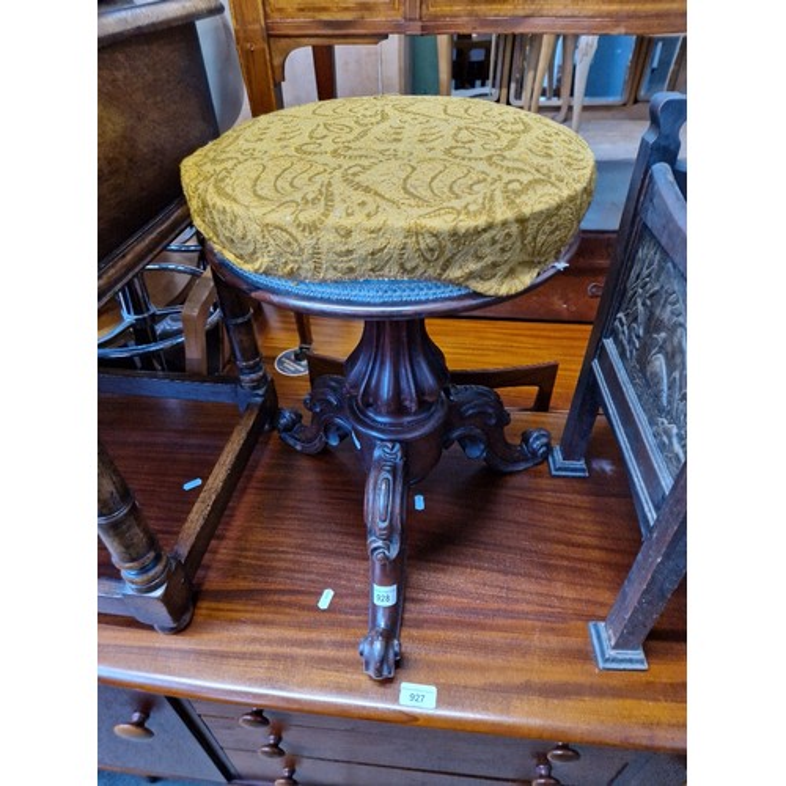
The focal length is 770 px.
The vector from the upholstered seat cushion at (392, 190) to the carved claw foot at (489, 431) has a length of 0.40m.
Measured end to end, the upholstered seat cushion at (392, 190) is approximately 0.32m.
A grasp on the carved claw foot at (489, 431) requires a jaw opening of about 0.07m.
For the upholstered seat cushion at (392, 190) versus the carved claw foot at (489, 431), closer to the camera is the upholstered seat cushion.
